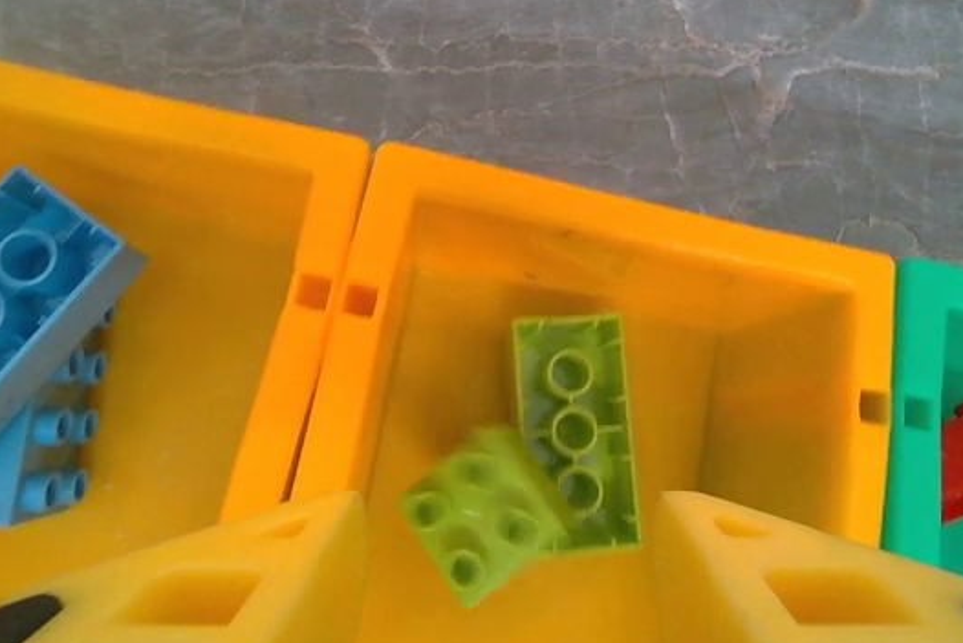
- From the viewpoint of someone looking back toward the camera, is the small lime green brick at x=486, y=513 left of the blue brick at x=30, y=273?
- yes
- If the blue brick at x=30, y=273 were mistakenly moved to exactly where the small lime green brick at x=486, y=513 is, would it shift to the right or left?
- right
